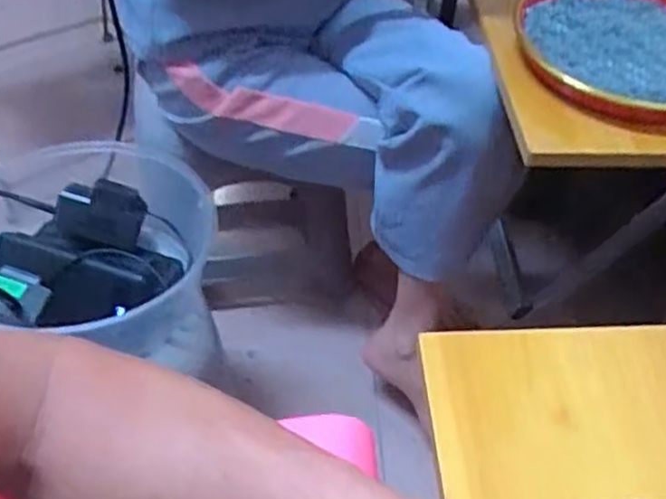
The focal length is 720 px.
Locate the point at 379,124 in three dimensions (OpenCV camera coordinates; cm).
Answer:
(5.0, -13.1, 76.3)

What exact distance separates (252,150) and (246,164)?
0.051 m

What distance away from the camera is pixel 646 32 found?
0.702 meters

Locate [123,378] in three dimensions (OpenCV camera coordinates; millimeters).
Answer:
(-99, 62, 345)

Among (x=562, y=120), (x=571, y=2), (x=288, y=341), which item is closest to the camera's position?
(x=562, y=120)

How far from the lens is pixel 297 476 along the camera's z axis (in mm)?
325

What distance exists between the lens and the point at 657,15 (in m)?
0.730

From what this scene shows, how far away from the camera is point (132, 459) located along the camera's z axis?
332 mm

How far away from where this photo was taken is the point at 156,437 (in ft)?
1.103

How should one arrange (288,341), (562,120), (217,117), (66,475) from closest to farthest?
(66,475), (562,120), (217,117), (288,341)

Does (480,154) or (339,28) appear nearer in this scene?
(480,154)

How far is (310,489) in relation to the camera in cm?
32.0

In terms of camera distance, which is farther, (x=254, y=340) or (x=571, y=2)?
(x=254, y=340)

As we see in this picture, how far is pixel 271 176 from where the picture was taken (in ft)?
2.996

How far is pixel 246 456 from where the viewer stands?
0.333 metres

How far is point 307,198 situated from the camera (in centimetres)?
111.3

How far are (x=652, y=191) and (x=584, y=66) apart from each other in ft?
1.032

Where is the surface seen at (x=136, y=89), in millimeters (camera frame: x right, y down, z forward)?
(-234, -190, 893)

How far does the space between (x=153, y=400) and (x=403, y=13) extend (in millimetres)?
552

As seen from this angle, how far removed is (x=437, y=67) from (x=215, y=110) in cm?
25.2

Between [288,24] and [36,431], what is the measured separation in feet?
1.882

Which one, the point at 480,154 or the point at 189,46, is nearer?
the point at 480,154

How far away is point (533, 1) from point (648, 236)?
1.269 feet
